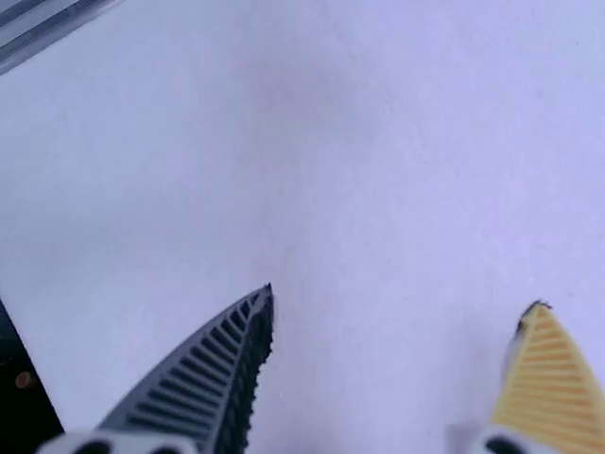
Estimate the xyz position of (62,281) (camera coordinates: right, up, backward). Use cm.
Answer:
(-13.4, -3.3, -25.0)

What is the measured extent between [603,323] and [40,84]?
1.199 feet

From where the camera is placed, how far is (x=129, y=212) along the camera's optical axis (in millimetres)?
254

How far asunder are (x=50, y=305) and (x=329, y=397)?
0.559 feet

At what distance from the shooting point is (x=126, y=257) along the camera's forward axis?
9.90 inches

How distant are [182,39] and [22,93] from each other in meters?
0.102

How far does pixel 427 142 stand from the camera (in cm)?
25.6

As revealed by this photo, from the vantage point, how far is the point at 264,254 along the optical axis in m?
0.253

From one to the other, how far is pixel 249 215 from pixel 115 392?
126 millimetres

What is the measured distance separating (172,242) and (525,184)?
21.1 centimetres

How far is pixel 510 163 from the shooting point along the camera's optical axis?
25.6 centimetres

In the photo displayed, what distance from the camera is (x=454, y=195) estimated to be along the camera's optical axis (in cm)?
25.5

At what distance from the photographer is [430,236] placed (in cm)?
25.6

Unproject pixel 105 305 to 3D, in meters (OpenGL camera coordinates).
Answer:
(-0.109, -0.048, -0.249)

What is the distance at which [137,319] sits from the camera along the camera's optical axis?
0.249 meters

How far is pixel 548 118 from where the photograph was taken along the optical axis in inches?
10.12

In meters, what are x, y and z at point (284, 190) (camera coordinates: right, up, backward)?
(-0.006, 0.020, -0.255)

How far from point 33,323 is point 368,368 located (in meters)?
0.196
